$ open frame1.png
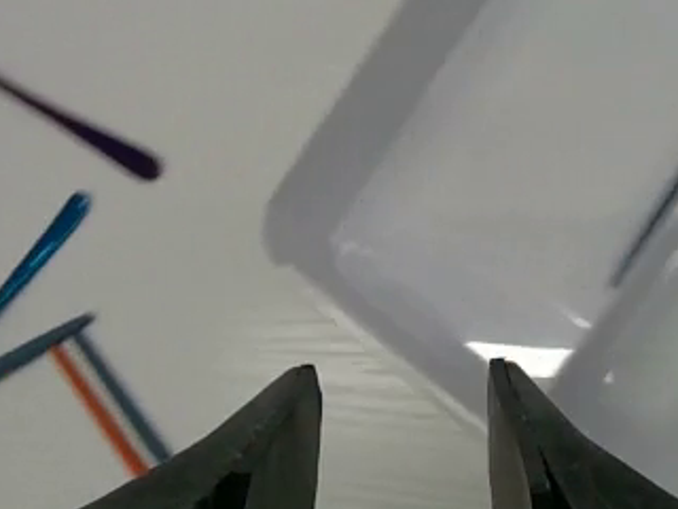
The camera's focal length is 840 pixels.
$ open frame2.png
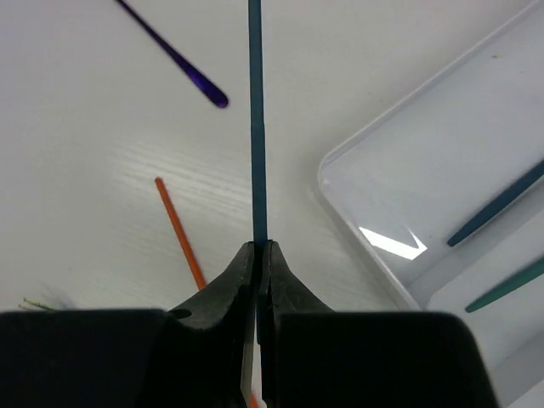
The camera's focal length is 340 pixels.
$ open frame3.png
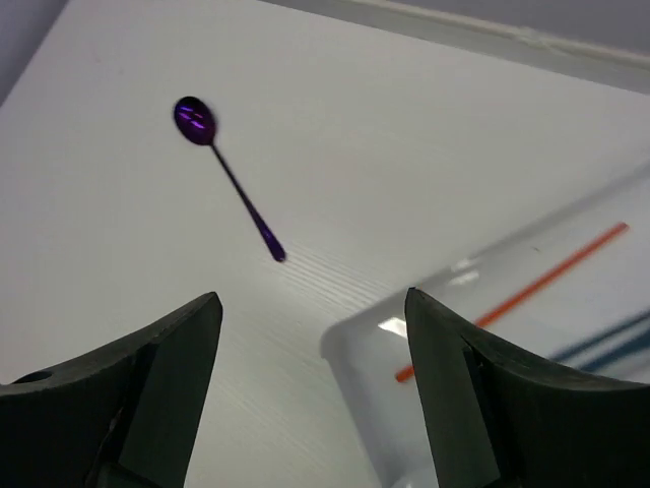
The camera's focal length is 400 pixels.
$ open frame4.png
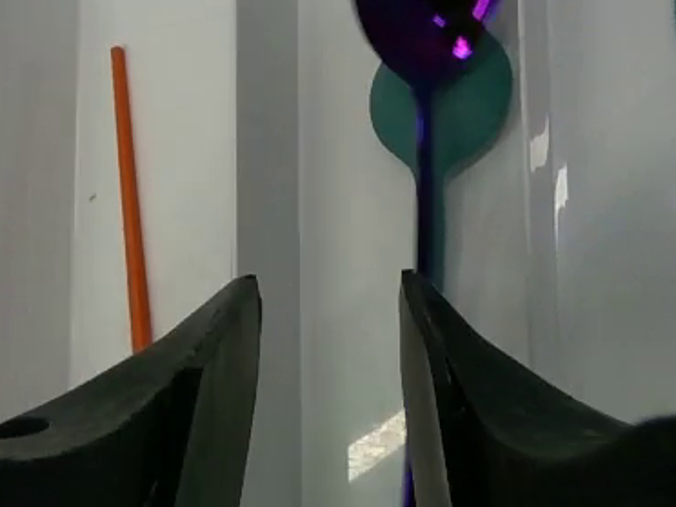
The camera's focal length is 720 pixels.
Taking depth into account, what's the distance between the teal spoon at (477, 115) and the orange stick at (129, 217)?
roughly 5.2 inches

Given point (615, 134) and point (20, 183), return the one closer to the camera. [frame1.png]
point (615, 134)

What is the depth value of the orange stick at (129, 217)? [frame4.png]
roughly 10.3 inches

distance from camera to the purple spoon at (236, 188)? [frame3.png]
roughly 15.2 inches

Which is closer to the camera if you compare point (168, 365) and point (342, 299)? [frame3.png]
point (168, 365)

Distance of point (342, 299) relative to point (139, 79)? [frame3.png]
roughly 14.5 inches

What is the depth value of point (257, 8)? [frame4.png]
roughly 8.2 inches

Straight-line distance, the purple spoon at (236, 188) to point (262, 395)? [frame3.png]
roughly 7.5 inches

